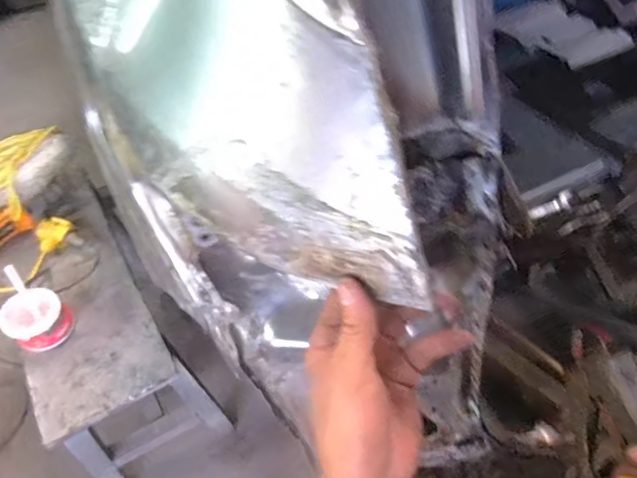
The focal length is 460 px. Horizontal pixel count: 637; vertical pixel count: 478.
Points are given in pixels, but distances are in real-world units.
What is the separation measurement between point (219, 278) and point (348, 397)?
0.873 ft

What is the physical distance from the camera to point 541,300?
0.764m

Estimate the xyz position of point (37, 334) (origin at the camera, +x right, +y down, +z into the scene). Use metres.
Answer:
(-0.554, 0.191, 0.951)

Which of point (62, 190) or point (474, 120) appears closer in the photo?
point (474, 120)

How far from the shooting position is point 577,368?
47.7 centimetres

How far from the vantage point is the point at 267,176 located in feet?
0.911

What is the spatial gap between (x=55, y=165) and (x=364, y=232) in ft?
3.477

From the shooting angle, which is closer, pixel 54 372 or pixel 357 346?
pixel 357 346

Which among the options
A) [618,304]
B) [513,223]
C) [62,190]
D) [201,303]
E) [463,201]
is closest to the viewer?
[463,201]

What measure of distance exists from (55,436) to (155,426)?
44.1cm

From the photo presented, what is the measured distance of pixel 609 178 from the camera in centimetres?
99.3

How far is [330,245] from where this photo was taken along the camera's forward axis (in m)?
0.275

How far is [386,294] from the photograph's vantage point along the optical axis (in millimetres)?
277

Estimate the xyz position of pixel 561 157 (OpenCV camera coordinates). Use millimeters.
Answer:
(593, -197, 1069)

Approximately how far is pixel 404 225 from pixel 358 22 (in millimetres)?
112

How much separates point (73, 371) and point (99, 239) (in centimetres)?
30.8

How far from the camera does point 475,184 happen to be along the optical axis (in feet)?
1.134

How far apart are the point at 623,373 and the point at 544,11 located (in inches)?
45.70

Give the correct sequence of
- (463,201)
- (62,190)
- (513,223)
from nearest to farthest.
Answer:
(463,201) → (513,223) → (62,190)

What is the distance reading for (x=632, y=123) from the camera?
1.020 m

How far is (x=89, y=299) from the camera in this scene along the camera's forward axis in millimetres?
1030

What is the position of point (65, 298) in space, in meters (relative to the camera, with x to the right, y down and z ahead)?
(-0.546, 0.131, 1.041)
